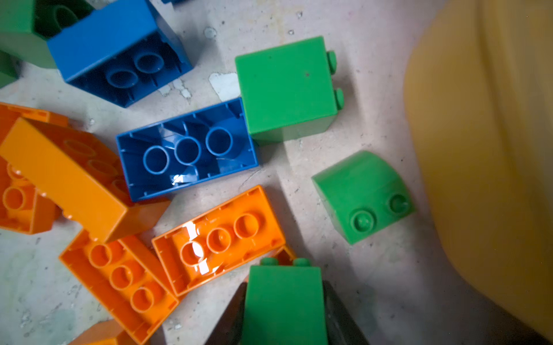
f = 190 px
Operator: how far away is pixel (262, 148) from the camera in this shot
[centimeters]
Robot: 11.4 cm.
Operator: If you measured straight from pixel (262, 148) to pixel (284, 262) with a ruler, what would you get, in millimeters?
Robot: 60 mm.
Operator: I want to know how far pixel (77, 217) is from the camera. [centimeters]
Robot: 8.6 cm.
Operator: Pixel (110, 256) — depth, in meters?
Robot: 0.112 m.
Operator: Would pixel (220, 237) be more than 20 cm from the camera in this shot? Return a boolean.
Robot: False
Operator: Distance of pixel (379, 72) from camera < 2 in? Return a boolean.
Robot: False
